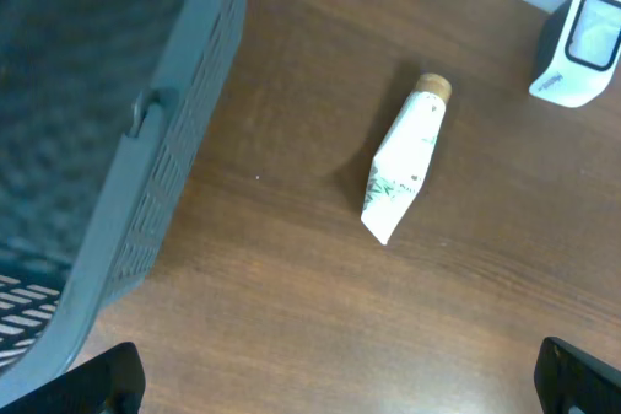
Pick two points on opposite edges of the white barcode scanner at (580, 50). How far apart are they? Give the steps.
Real size ≈ 10.4 cm
Edges: (539, 40), (617, 60)
Size in the image = √((617 − 539)² + (60 − 40)²) = 81 px
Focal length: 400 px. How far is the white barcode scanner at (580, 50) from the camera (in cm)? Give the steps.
Distance from the camera = focal length × real size ÷ size in the image = 400 × 10.4 ÷ 81 = 51.4 cm
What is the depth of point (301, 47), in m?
0.512
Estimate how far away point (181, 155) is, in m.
0.345
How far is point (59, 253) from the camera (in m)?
0.417
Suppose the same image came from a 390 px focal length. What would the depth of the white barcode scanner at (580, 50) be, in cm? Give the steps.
Distance from the camera = focal length × real size ÷ size in the image = 390 × 10.4 ÷ 81 = 50.1 cm
